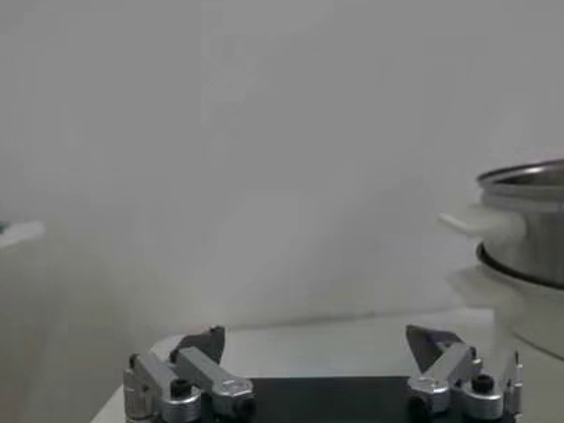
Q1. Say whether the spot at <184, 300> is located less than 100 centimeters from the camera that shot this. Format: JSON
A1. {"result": true}

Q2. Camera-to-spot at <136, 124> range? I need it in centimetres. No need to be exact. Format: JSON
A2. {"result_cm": 69}

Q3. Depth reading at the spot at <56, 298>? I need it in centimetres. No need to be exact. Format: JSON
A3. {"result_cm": 73}

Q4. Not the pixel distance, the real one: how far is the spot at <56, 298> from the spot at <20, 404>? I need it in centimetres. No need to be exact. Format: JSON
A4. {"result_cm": 20}

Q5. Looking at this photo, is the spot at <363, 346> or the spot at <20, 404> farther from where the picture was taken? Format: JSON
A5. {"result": "spot at <20, 404>"}

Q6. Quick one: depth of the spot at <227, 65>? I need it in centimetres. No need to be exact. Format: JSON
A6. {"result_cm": 67}

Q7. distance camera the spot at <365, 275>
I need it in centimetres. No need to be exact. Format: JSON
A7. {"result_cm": 69}

